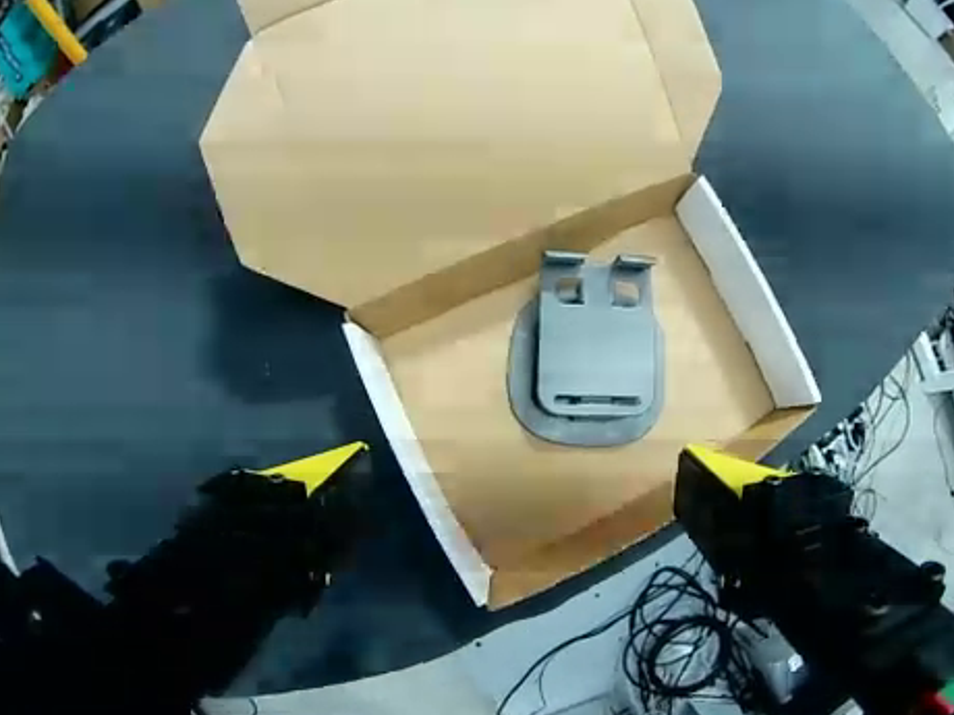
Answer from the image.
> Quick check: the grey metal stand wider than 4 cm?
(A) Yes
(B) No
A
